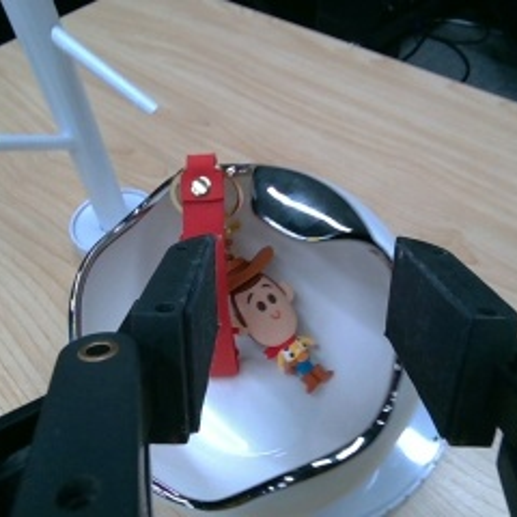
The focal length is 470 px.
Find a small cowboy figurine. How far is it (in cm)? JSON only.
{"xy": [261, 296], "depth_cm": 21.5}
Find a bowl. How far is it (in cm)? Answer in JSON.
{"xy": [266, 446], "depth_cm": 20.6}
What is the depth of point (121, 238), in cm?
19.7
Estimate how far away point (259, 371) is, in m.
0.22
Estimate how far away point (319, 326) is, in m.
0.22
